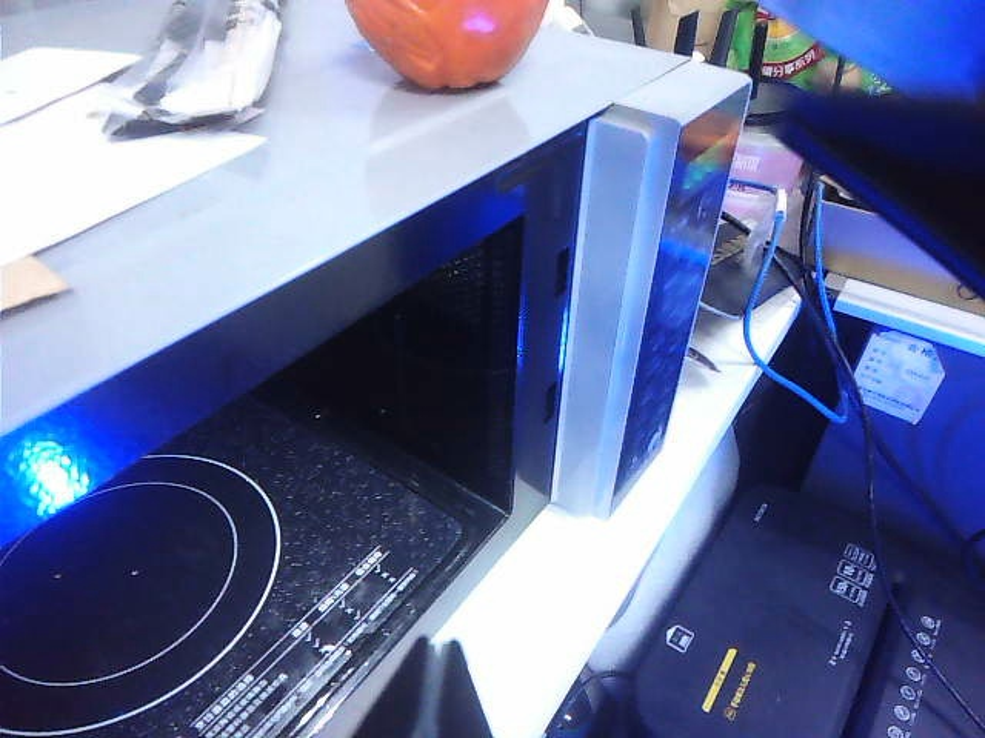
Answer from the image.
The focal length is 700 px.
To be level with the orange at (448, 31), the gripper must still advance 20 cm.
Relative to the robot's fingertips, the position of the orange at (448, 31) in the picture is higher.
